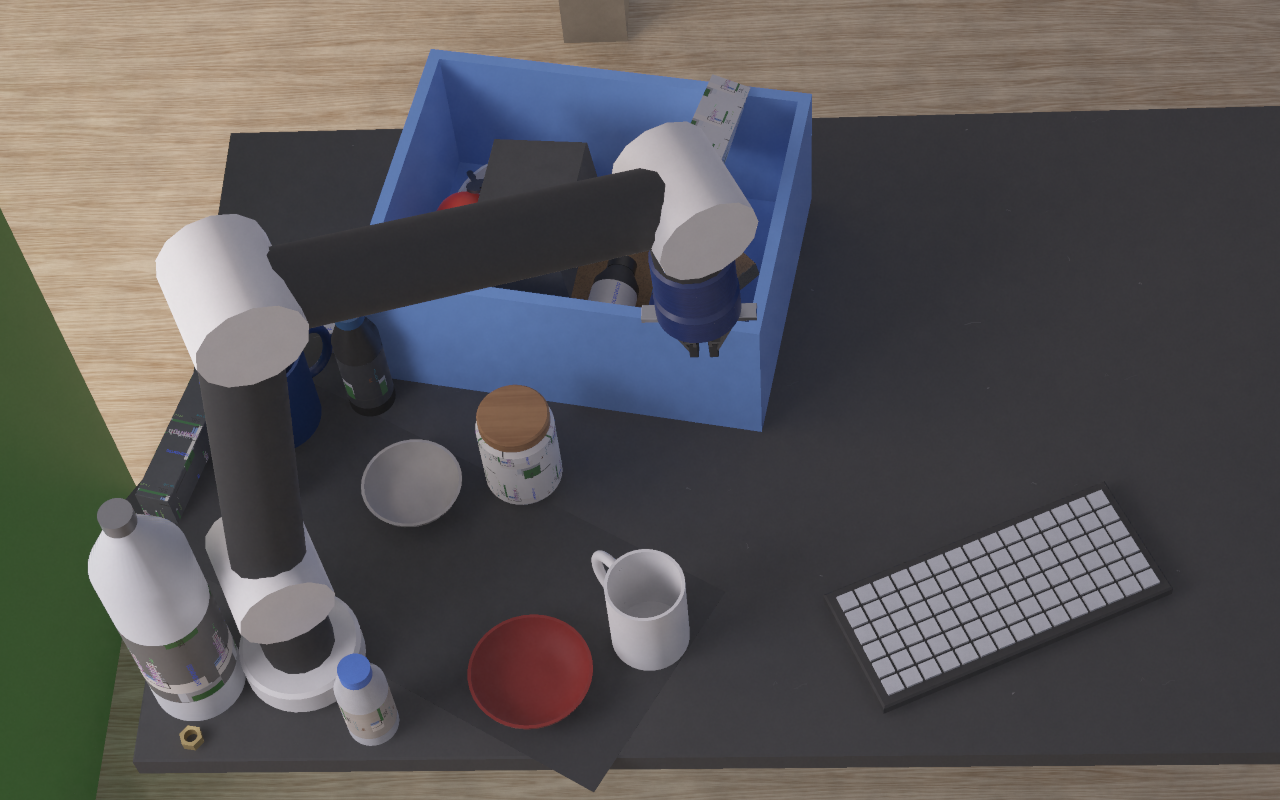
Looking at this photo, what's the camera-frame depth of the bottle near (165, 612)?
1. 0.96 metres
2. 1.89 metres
2
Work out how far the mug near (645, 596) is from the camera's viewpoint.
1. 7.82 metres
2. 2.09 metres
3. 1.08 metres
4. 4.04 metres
2
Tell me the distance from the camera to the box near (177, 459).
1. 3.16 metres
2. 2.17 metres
2
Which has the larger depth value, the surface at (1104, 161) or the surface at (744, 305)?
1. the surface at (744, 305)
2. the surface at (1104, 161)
2
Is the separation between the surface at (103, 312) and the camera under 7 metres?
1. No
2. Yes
2
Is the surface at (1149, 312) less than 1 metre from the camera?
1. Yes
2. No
2
